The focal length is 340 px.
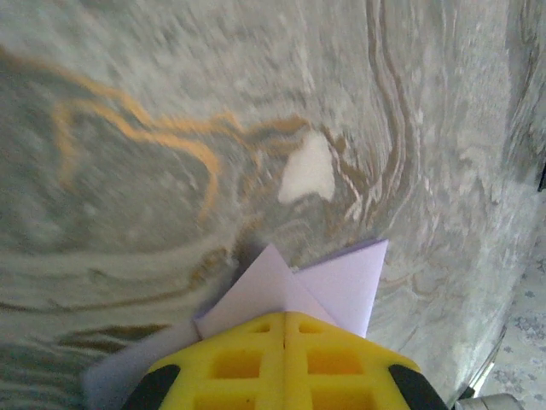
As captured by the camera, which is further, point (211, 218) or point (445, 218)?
point (445, 218)

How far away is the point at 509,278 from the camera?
0.44 meters

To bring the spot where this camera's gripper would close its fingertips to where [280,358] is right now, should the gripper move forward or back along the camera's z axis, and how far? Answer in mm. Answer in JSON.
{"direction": "back", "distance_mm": 27}

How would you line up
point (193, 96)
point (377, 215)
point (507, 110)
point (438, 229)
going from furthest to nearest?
point (507, 110)
point (438, 229)
point (377, 215)
point (193, 96)

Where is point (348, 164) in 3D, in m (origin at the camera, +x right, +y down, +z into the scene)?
(0.020, -0.012, 0.094)

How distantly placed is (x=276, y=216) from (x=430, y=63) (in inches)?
3.06

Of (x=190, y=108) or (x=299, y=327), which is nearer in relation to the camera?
(x=190, y=108)

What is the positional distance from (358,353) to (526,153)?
0.923 ft

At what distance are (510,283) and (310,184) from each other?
49.0 cm

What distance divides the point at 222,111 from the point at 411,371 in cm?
5.9

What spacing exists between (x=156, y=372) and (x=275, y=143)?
51 millimetres

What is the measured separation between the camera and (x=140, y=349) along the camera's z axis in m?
0.06

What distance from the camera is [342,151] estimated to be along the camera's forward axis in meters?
0.09

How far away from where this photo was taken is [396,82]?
3.90 inches

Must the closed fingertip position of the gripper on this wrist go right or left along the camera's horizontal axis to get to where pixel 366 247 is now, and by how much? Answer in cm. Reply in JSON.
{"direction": "right", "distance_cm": 3.0}

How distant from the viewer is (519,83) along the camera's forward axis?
0.632 ft

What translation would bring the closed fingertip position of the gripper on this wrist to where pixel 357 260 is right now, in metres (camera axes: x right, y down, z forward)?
(0.026, -0.016, 0.020)

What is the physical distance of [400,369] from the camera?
0.06 meters

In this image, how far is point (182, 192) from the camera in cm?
6.0

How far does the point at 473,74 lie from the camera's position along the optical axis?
14.0cm

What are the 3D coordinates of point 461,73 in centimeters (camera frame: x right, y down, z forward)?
(7.2, -5.2, 13.0)

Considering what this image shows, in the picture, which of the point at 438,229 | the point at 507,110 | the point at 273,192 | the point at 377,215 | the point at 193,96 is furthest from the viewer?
the point at 507,110

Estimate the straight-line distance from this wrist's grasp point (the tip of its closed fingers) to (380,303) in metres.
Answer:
0.07

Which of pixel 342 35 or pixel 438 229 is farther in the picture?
pixel 438 229

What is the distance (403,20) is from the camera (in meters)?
0.09

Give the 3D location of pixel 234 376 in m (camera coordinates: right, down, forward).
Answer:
(-0.009, 0.037, 0.072)

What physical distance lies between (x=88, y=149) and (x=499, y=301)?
0.51 meters
